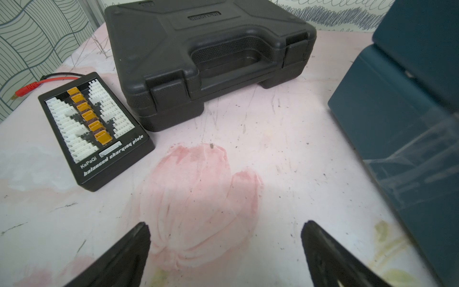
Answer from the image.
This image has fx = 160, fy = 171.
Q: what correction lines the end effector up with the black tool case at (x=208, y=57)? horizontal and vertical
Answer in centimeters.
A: It needs 2.1 cm left and 8.3 cm up.
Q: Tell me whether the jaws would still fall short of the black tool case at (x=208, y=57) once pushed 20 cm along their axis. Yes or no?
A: no
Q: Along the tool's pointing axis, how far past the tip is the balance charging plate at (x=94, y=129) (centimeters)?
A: Close to 8.8 cm.
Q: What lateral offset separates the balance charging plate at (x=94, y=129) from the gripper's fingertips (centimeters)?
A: 13.4 cm left to line up with the balance charging plate at (x=94, y=129).
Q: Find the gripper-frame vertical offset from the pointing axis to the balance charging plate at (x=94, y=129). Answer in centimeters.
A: Just 2.3 cm up.
